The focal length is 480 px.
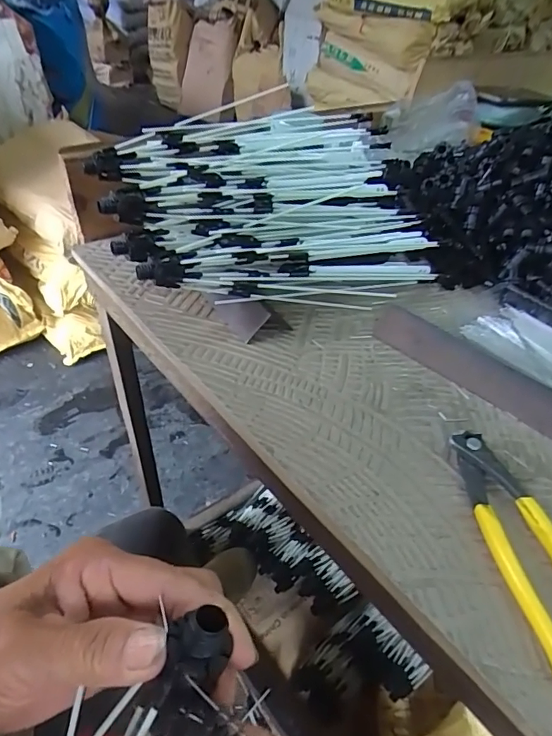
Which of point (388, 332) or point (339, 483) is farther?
point (388, 332)

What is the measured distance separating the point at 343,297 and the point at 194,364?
171 mm

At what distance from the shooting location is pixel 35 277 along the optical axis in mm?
1764

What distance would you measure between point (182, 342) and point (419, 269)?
258 millimetres

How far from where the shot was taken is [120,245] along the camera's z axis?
42.7 cm

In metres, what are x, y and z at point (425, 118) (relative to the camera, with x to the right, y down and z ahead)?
(0.237, -0.395, 0.774)

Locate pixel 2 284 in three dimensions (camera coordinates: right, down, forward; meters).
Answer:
(-0.870, -0.265, 1.559)

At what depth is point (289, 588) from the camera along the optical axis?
907mm

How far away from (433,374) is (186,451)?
41.81 inches

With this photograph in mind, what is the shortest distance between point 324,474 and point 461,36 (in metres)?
2.315

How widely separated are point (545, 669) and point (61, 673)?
9.34 inches

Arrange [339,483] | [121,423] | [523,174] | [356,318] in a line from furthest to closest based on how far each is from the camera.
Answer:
[121,423], [523,174], [356,318], [339,483]

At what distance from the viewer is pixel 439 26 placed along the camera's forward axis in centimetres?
190.9

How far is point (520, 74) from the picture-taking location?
97.6cm

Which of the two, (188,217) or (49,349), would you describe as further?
(49,349)

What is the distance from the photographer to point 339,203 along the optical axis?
504 mm

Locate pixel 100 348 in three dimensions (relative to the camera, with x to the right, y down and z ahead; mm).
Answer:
(-605, -65, 1678)

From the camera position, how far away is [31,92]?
199.8 cm

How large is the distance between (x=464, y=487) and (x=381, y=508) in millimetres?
65

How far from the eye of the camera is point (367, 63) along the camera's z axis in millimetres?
2239

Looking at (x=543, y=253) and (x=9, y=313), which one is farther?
(x=9, y=313)

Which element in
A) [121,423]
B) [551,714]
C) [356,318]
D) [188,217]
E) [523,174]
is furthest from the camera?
[121,423]

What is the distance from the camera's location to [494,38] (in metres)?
2.198
